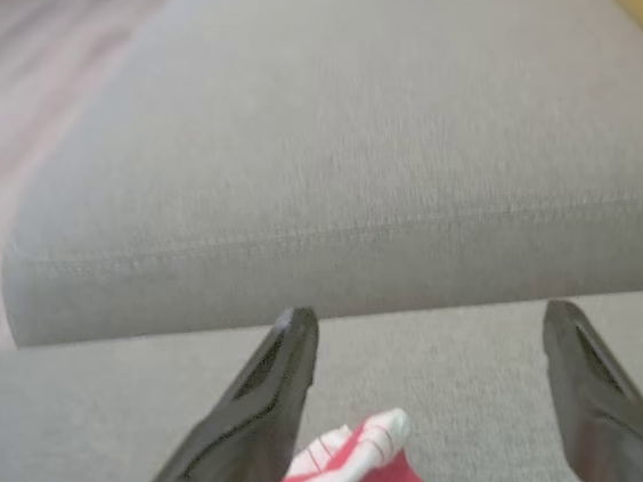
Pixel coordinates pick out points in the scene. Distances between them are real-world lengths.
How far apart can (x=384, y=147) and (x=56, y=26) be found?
6.472ft

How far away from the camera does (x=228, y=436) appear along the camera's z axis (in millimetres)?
76

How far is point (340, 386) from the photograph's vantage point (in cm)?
22.6

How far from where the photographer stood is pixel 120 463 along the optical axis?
0.218 meters

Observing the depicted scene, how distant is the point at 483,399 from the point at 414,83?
297 mm

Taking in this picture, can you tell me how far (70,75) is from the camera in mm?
1664

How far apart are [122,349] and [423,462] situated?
0.529 ft

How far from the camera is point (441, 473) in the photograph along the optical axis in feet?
0.595

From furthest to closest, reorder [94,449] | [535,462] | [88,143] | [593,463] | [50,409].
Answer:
[88,143], [50,409], [94,449], [535,462], [593,463]

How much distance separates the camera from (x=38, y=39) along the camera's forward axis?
1970 mm

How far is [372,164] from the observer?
38.6 centimetres

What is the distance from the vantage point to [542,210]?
34.7cm

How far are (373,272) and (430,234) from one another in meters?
0.045

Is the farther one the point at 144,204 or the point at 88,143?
the point at 88,143

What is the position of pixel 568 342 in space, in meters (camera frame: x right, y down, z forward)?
(0.042, 0.017, 0.090)

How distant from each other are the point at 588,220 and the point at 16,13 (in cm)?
240.6

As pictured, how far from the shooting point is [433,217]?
1.179ft

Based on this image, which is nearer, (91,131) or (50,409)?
(50,409)

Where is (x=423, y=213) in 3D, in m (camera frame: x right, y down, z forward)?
(0.066, -0.018, 0.361)

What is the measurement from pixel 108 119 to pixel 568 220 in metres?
0.379

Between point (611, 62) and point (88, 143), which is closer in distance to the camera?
point (611, 62)

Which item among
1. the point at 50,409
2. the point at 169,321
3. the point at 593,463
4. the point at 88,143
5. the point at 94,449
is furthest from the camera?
the point at 88,143

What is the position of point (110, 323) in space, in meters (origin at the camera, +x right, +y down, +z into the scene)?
(-0.141, 0.057, 0.408)
